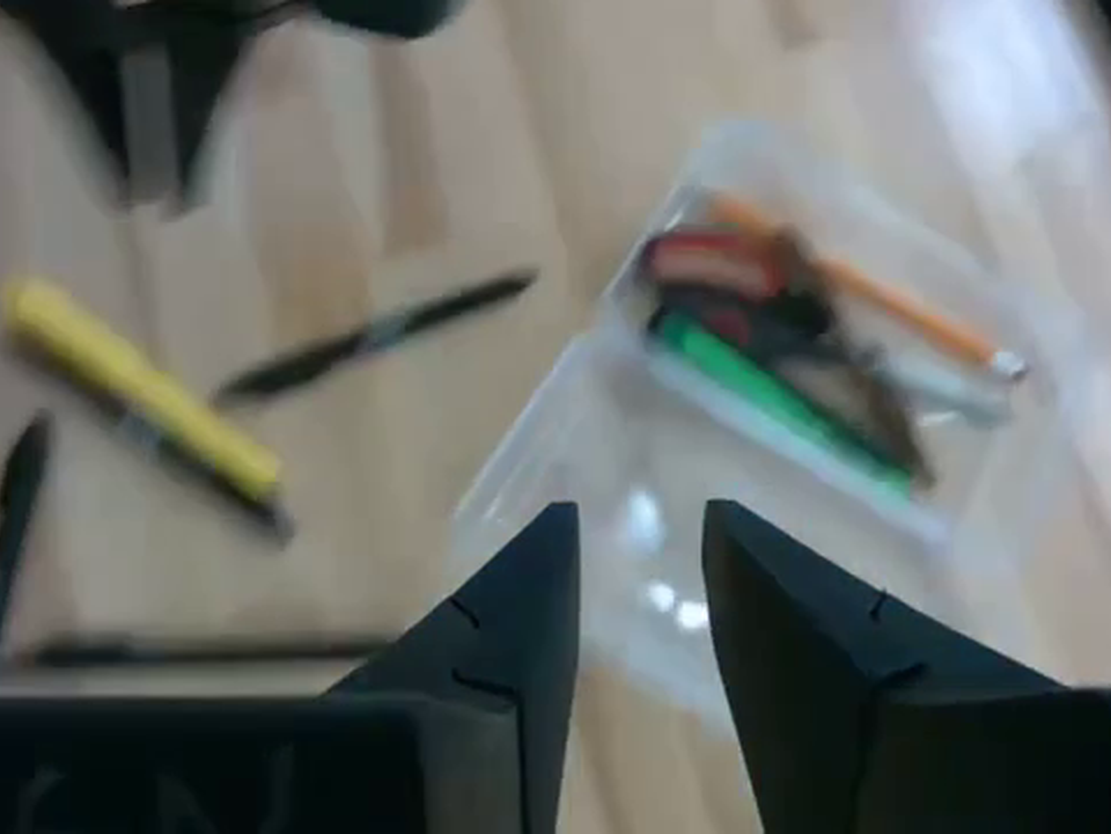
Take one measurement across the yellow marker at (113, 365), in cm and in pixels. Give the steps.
Real span ≈ 14.1 cm
Edge pixels: (4, 289), (278, 480)
Span in pixels = √((278 - 4)² + (480 - 289)²) = 334 px
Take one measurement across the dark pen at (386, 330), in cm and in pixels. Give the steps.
Real span ≈ 14.8 cm
Edge pixels: (216, 402), (530, 271)
Span in pixels = √((530 - 216)² + (402 - 271)²) = 340 px
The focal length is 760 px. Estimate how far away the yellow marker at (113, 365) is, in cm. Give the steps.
Distance = focal length × real span / span in pixels = 760 × 14.1 / 334 = 32.1 cm
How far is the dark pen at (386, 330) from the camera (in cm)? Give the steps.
Distance = focal length × real span / span in pixels = 760 × 14.8 / 340 = 33.1 cm
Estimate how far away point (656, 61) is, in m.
0.393
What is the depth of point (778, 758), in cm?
8.0
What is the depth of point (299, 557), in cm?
30.9
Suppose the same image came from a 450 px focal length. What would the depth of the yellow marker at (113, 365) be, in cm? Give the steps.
Distance = focal length × real span / span in pixels = 450 × 14.1 / 334 = 19.0 cm
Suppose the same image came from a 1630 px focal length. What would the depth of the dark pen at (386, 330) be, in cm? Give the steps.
Distance = focal length × real span / span in pixels = 1630 × 14.8 / 340 = 71.0 cm
